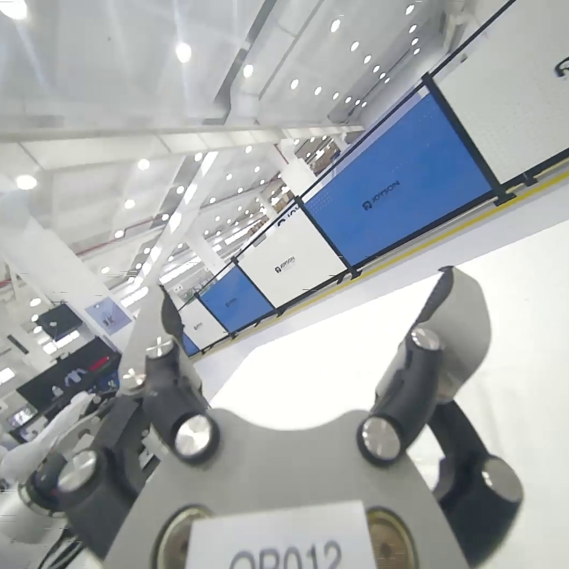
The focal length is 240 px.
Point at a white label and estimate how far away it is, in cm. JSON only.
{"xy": [314, 536], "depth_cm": 4.1}
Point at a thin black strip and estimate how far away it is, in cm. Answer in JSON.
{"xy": [436, 94], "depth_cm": 145.1}
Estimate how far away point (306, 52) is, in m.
4.15
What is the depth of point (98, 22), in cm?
250.3
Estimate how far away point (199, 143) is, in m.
4.25
